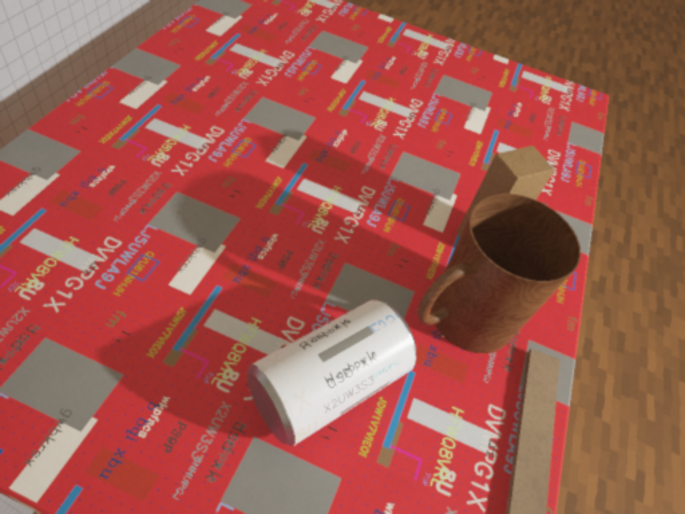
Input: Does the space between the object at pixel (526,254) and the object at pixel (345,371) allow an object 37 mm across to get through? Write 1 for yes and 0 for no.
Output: 0
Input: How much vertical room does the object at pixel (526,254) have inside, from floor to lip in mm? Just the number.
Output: 119
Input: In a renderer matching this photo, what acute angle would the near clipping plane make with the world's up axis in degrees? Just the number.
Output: 52
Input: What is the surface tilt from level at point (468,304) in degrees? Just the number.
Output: 88
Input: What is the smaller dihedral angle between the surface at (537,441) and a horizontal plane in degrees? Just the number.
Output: 0
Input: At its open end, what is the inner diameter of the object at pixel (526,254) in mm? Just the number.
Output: 87
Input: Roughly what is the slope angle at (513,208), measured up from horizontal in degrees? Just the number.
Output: 89
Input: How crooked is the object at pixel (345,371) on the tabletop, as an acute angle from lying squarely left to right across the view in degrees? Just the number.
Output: 35
